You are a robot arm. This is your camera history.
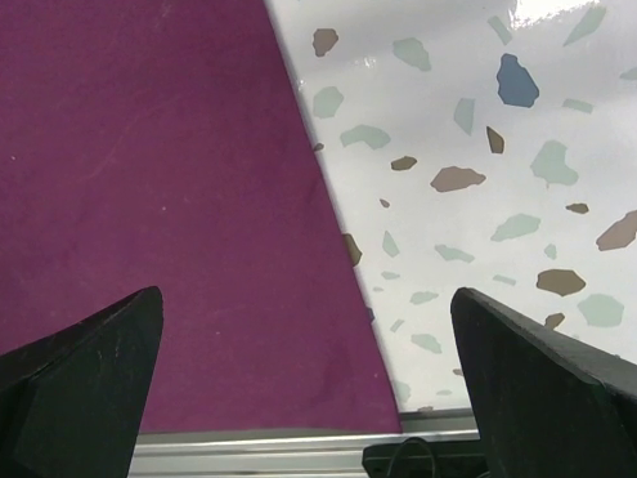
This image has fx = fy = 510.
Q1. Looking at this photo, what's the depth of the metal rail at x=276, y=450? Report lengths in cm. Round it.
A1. 37cm.

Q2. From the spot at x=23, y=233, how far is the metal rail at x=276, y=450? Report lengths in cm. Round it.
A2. 23cm.

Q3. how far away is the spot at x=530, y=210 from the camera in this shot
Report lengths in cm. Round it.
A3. 21cm.

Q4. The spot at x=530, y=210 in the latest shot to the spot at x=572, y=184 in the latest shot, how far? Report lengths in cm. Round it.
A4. 2cm.

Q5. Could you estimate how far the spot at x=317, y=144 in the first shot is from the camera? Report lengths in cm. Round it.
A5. 21cm.

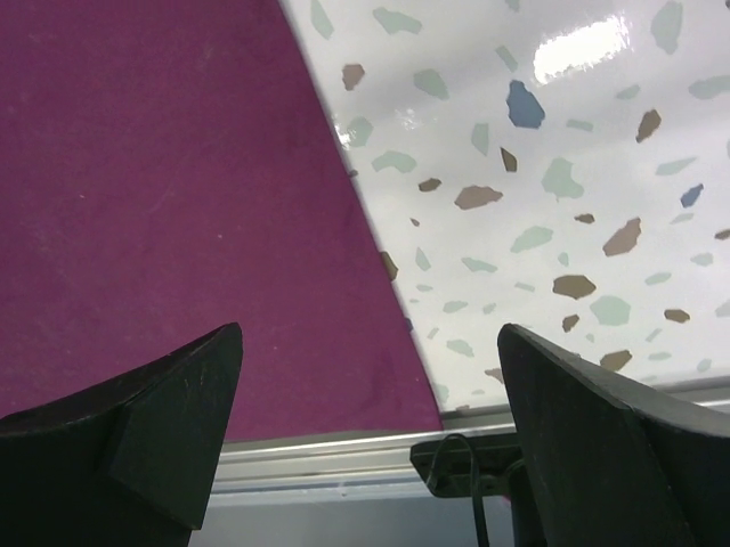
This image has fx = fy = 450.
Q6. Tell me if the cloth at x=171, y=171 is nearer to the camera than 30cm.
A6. Yes.

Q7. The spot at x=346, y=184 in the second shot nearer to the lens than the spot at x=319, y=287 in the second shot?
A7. Yes.

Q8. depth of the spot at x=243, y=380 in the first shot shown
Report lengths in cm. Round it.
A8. 32cm.

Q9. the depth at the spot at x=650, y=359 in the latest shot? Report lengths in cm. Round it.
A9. 26cm.

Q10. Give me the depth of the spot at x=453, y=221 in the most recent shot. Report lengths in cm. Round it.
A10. 22cm.

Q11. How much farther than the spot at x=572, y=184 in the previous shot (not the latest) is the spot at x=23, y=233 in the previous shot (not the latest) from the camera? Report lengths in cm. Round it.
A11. 7cm.

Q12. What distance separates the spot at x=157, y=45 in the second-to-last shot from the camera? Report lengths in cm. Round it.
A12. 19cm.

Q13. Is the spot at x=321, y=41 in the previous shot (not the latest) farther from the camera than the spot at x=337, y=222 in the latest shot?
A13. No.

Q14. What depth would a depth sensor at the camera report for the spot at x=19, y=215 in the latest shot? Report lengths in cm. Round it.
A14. 25cm.

